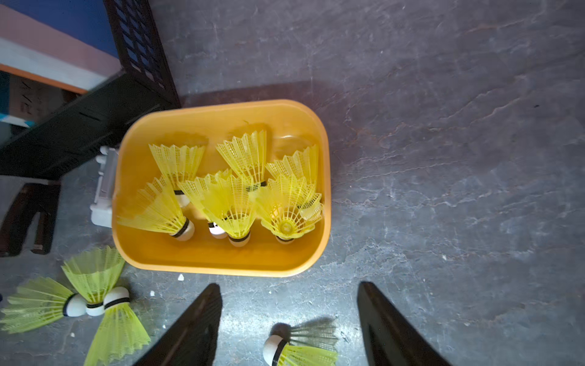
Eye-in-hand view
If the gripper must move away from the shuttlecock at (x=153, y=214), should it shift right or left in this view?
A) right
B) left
A) right
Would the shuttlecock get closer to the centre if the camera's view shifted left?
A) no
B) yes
B) yes
